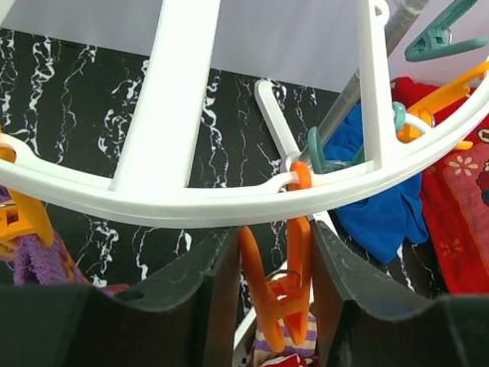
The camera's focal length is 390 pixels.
[request] Distance of the orange clip at (280, 298) from the gripper fingertips? Answer in centimetres. No need to be exact.
[reply] 3 centimeters
